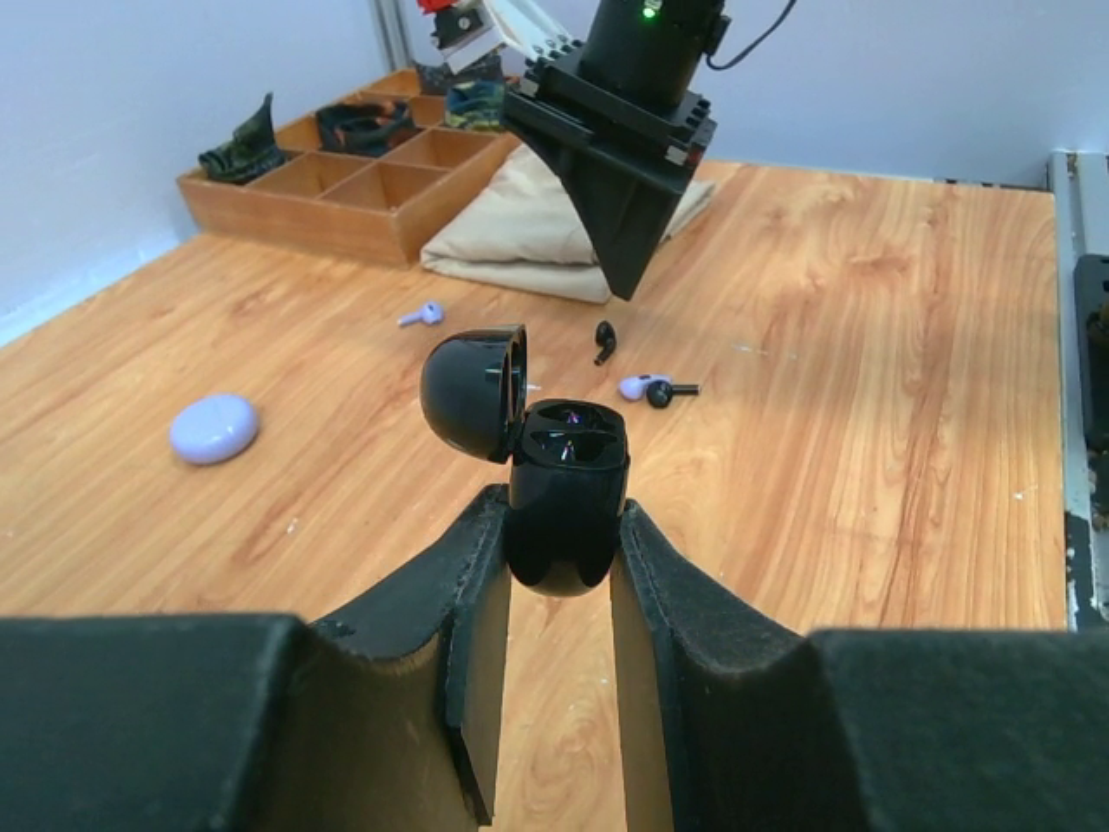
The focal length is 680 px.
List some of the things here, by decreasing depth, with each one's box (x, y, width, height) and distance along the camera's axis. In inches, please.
- brown wooden compartment tray: [178, 69, 338, 198], 24.8 in
- beige folded cloth: [421, 146, 293, 157], 20.6 in
- lavender earbud: [399, 302, 45, 26], 19.1 in
- lavender earbud: [619, 374, 53, 26], 15.8 in
- black earbud: [645, 380, 55, 29], 15.6 in

